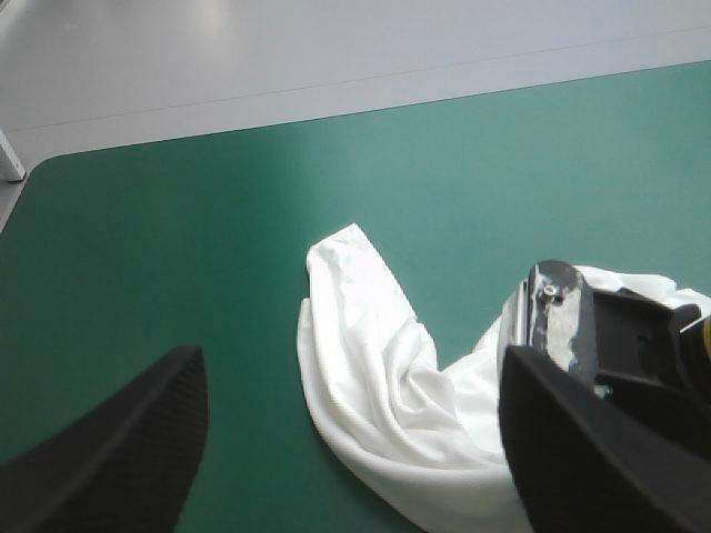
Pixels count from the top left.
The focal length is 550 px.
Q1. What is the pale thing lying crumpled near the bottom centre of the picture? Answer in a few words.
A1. A piece of white fabric

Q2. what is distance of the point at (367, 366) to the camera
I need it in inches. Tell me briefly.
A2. Close to 16.3 inches.

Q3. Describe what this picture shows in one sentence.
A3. A crumpled white cloth lies on a dark green surface, with a black and silver mechanical device over it at the right and blurry dark gripper fingers at the bottom.

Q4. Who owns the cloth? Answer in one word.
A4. Unknown

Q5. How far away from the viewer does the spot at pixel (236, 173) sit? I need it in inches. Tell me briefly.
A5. Depth: 25.7 inches.

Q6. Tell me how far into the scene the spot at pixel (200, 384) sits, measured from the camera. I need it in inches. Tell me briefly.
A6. It's 4.6 inches away.

